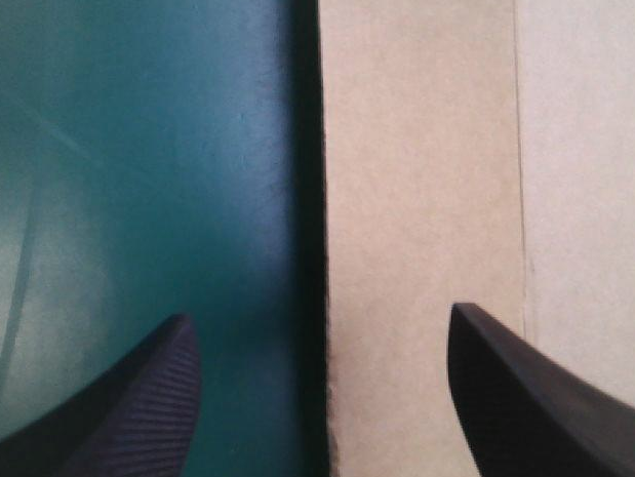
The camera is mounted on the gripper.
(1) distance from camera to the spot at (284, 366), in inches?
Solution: 8 inches
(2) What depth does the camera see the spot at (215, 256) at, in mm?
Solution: 197 millimetres
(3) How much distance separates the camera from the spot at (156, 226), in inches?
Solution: 8 inches
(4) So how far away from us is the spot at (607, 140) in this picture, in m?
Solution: 0.23 metres
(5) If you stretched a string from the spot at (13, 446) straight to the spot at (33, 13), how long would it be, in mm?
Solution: 174 millimetres
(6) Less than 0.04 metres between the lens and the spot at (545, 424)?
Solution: no
